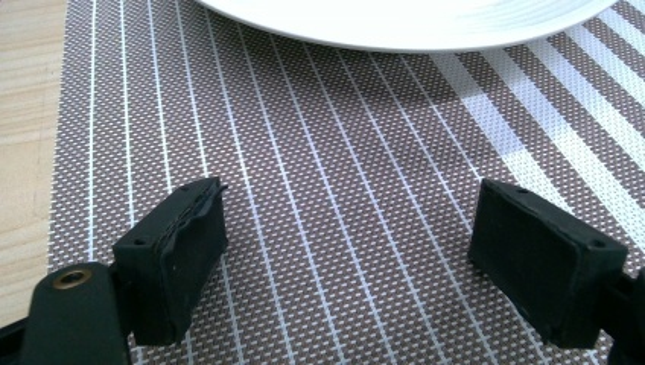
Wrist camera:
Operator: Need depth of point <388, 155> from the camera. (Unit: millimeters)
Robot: 118 millimeters.
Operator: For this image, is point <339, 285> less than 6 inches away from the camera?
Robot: Yep.
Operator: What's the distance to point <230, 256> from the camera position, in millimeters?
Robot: 100 millimeters.
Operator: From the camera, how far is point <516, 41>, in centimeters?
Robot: 9.6 centimeters.
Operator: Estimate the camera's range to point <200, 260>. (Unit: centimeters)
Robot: 7.4 centimeters.
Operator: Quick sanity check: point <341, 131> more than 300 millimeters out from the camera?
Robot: Nope.
